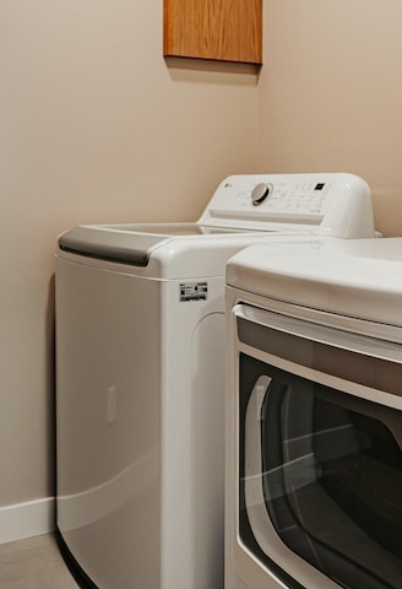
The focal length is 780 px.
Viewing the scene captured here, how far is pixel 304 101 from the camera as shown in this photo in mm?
2370

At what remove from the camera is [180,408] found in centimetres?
160

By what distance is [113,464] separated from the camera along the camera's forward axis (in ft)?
5.90

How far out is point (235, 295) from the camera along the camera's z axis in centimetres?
137

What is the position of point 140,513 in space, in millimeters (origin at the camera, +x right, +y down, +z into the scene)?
(-131, 472, 1674)

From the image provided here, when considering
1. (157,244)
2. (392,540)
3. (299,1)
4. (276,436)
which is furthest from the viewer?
(299,1)

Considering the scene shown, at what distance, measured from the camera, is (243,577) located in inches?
54.7

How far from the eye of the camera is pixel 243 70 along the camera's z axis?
8.38 feet

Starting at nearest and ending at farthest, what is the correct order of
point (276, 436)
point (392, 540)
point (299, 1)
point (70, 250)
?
point (392, 540), point (276, 436), point (70, 250), point (299, 1)

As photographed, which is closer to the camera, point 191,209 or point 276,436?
point 276,436

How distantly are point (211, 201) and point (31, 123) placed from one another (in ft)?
1.92

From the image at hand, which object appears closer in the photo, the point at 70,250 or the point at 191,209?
the point at 70,250

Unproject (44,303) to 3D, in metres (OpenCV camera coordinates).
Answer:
(-0.46, 0.03, 2.26)

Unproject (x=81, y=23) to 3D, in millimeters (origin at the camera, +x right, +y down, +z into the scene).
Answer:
(-346, -781, 2251)

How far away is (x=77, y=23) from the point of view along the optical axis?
2.25m

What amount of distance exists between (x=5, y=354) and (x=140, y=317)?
2.40ft

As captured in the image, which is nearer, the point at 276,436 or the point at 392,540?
the point at 392,540

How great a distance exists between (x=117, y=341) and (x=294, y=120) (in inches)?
40.9

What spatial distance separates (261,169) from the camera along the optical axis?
2.59 m

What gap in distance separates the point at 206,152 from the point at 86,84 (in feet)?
1.47

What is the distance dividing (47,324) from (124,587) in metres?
0.82

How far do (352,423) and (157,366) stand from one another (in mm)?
564

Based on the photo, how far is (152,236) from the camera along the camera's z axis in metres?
1.69
